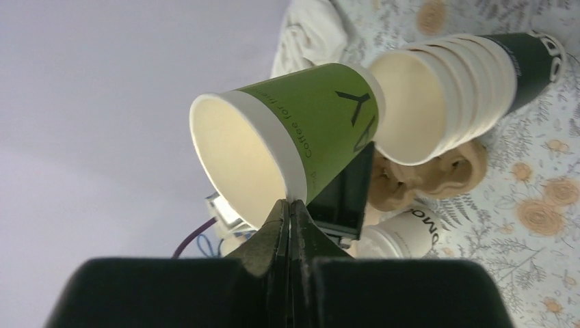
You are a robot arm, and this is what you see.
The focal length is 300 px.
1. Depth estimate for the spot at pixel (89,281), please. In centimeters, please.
3.2 cm
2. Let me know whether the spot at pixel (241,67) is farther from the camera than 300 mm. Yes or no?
yes
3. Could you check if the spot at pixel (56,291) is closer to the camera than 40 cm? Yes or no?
no
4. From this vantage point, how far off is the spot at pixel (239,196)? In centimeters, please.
19.3 cm
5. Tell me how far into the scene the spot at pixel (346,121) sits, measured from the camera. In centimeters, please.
16.4 cm
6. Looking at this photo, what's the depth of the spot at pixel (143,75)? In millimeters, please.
474 mm
